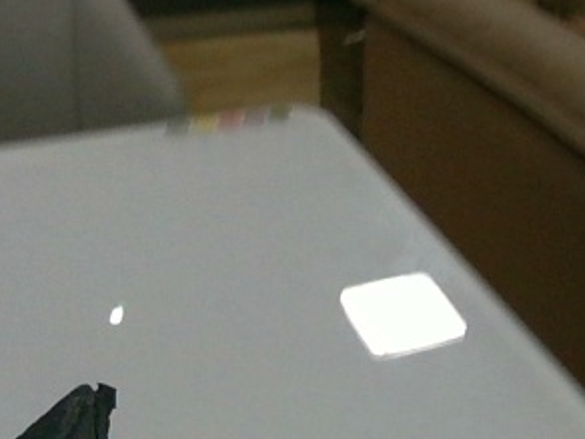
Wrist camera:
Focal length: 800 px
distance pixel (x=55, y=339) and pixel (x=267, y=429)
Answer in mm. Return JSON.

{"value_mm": 175}

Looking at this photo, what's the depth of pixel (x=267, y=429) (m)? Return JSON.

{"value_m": 0.495}

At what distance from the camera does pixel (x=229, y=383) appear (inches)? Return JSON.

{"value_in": 20.9}

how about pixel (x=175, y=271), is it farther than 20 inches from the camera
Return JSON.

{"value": true}

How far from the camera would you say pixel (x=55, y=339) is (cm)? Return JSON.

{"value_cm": 57.0}

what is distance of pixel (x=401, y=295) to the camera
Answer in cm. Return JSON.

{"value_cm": 60.9}

